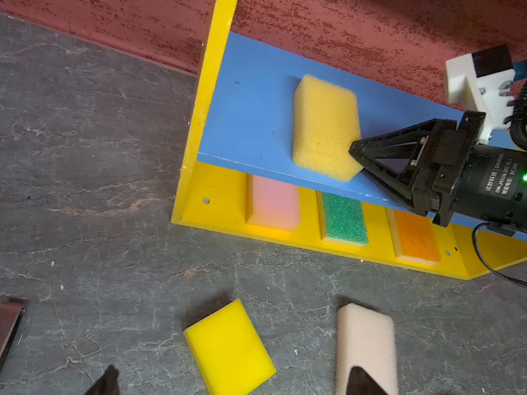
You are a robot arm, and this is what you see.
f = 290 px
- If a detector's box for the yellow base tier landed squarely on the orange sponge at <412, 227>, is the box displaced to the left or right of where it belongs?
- right
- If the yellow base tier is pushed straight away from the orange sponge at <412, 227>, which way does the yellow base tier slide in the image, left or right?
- left
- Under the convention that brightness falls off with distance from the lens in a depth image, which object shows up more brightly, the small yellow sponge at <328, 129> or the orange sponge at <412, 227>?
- the small yellow sponge
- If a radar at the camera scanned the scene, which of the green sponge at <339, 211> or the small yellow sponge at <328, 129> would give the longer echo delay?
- the green sponge
